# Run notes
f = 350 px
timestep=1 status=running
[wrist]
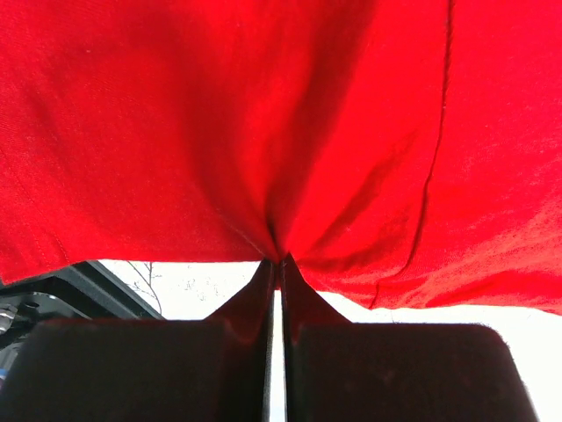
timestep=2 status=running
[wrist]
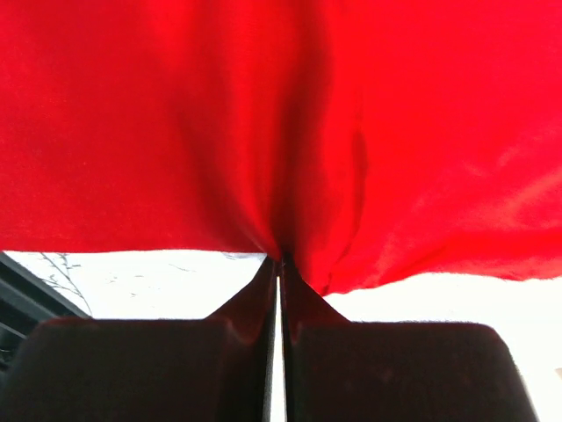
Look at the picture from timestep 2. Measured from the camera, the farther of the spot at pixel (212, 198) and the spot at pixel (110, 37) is the spot at pixel (212, 198).
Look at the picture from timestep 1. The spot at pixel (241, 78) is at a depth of 3.4 inches.
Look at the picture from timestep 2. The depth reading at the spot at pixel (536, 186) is 5.4 inches.
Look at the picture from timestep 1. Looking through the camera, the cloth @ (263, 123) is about 3.8 inches away.
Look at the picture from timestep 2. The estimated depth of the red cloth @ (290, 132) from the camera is 4.5 inches.
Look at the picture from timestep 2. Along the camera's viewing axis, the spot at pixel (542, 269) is 6.9 inches out.
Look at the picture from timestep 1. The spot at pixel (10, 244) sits 5.0 inches from the camera.
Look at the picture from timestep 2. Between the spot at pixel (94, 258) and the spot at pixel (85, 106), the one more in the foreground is the spot at pixel (85, 106).
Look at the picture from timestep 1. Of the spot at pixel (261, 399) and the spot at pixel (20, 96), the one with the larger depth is the spot at pixel (20, 96).
